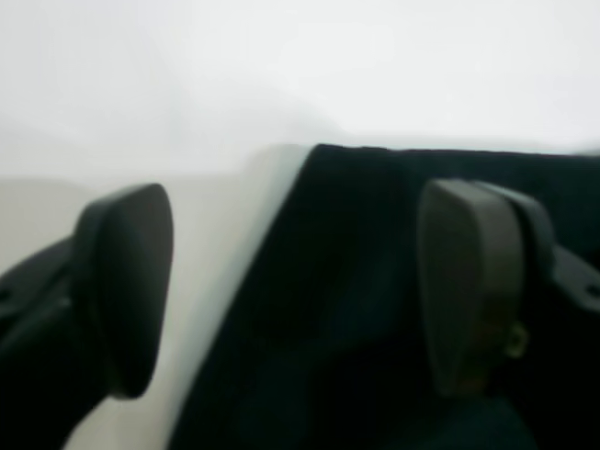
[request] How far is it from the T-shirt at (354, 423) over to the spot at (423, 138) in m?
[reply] Roughly 0.092m in a straight line.
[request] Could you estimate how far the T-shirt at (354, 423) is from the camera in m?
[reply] 0.153m.
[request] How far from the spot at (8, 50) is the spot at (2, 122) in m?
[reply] Around 0.020m, point to point.
